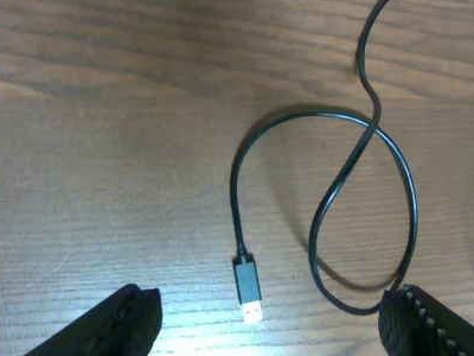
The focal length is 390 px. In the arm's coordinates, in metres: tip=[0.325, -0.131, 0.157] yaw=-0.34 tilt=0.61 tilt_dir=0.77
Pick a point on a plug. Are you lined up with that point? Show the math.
Plug: at (244, 267)
Where the gripper would land, going straight down: (195, 242)
Error right in the picture ≈ 0.032 m
Error up in the picture ≈ -0.015 m
Picture right, in the arm's axes = (cos(yaw), sin(yaw)) = (cos(-0.34), sin(-0.34)) = (0.943, -0.333)
Picture up, in the arm's axes = (-sin(yaw), cos(yaw)) = (0.333, 0.943)
Move = error right * picture right + error up * picture up = 0.032 * (0.943, -0.333) + (-0.015) * (0.333, 0.943) = (0.025, -0.025) m
Goal = tip + move = (0.325, -0.131) + (0.025, -0.025) = (0.350, -0.156) m
Length of the move = sqrt(0.025^2 + (-0.025)^2) = 0.035 m
Lined up (within 0.02 m)? 0.035 >= 0.02, so no
